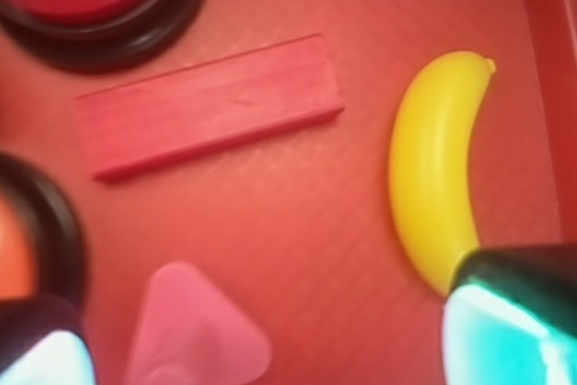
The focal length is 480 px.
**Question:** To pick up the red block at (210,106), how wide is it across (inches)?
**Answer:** 1.2 in

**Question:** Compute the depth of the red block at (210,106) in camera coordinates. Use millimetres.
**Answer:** 167 mm

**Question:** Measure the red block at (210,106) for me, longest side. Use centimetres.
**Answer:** 9.1 cm

